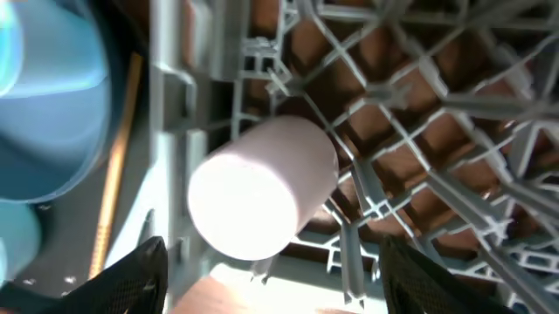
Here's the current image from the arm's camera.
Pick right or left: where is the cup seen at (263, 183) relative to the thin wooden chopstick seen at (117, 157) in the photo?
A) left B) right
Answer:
B
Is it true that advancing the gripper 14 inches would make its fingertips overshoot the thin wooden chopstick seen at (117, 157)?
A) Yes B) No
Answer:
A
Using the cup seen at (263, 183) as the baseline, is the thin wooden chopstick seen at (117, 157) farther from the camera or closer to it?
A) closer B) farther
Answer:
B
